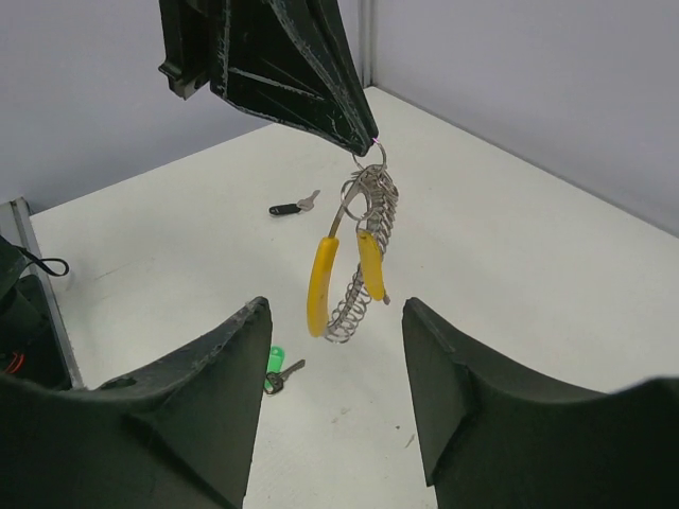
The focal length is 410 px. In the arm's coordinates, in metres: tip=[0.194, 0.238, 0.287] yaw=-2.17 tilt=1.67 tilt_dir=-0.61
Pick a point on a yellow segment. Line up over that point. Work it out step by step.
Yellow segment: pixel (321, 275)
Spot straight below the gripper: below the image
Gap right in the image ≈ -0.012 m
Gap up in the image ≈ 0.064 m
Image right, in the arm's axes = (cos(yaw), sin(yaw)) = (cos(-2.17), sin(-2.17)) = (-0.564, -0.826)
Image up, in the arm's axes = (-sin(yaw), cos(yaw)) = (0.826, -0.564)
Move = gap right × image right + gap up × image up = -0.012 × (-0.564, -0.826) + 0.064 × (0.826, -0.564) = (0.060, -0.026) m
Goal = tip + move = (0.194, 0.238) + (0.060, -0.026) = (0.254, 0.212) m
Length of the move = √(0.060² + (-0.026)²) = 0.065 m
Lined up to begin with (within 0.02 m)? 0.065 ≥ 0.02, so no
